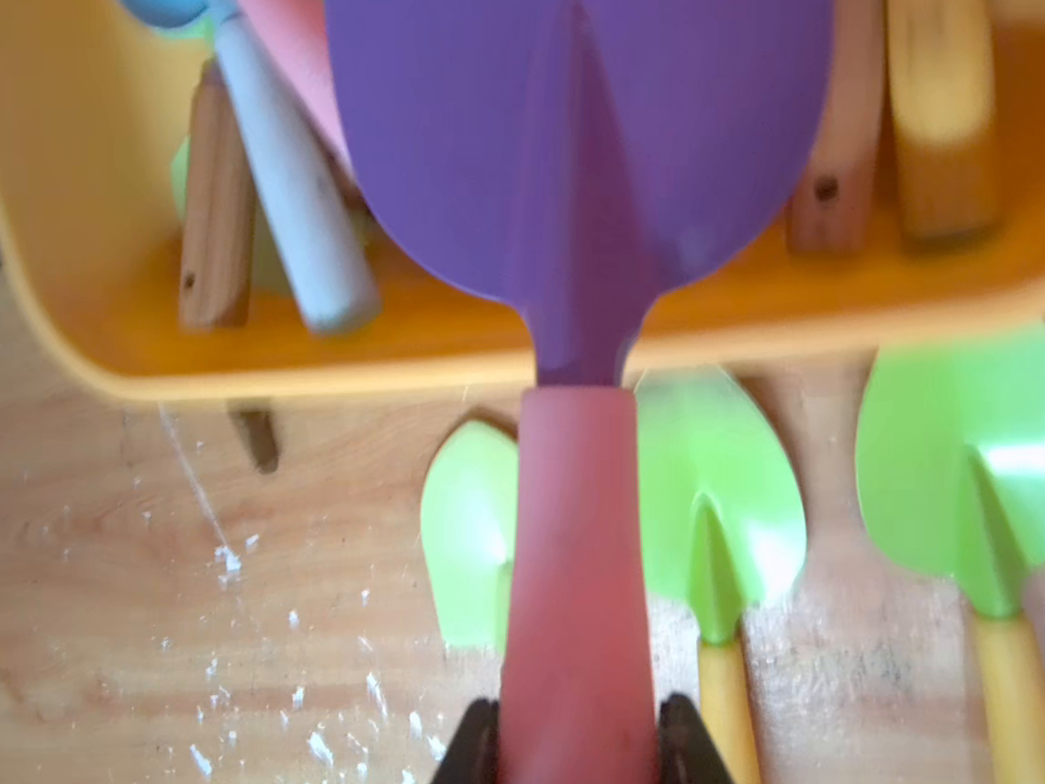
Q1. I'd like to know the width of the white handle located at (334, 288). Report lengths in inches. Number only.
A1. 1.0

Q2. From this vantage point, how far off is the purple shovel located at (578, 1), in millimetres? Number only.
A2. 92

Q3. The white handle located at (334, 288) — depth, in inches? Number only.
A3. 8.1

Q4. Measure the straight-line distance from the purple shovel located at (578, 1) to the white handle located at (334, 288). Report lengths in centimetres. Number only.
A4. 14.3

